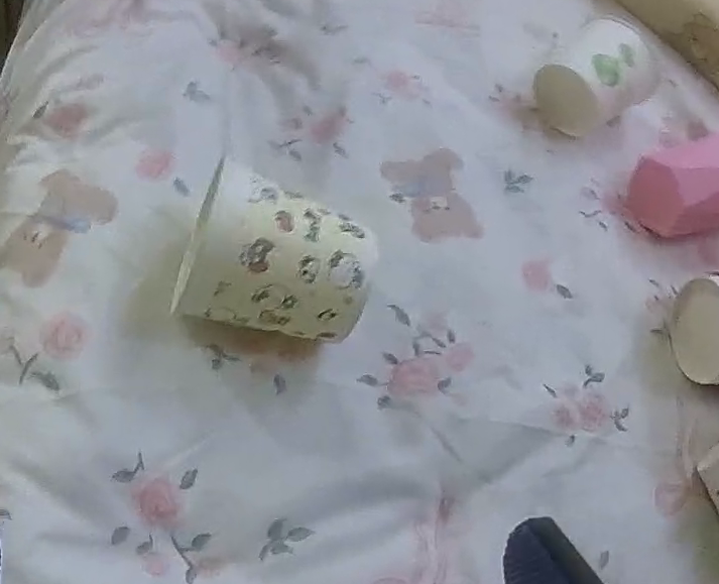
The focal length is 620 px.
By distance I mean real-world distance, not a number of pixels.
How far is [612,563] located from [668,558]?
0.121 ft

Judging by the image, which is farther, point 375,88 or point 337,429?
point 375,88

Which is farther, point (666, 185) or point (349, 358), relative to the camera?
point (666, 185)

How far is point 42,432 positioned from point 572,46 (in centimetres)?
38.4

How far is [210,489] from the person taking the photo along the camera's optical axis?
233 mm

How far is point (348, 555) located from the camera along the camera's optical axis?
23.3cm

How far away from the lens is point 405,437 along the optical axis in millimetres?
265

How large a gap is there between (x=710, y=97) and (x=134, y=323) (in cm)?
49.9

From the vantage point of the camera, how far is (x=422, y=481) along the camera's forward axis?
0.845ft

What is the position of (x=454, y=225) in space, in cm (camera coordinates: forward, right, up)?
(33.0, 5.1, 3.6)

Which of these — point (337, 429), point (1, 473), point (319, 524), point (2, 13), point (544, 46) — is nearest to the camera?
point (1, 473)

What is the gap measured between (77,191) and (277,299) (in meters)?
0.119

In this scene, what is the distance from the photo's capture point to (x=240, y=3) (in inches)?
15.06

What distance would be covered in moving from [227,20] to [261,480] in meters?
0.289

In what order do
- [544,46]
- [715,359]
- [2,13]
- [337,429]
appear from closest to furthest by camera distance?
[337,429]
[715,359]
[2,13]
[544,46]

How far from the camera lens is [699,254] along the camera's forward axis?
0.380 metres

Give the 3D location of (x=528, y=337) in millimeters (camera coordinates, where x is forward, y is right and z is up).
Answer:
(308, 87, -22)

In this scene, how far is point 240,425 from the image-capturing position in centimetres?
24.9

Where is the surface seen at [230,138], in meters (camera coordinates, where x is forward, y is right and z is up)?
(0.322, -0.067, 0.083)

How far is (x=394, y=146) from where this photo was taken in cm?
34.8

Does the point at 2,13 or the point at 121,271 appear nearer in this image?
the point at 121,271

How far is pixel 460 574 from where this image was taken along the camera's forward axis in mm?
241

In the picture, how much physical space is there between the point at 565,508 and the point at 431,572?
75mm
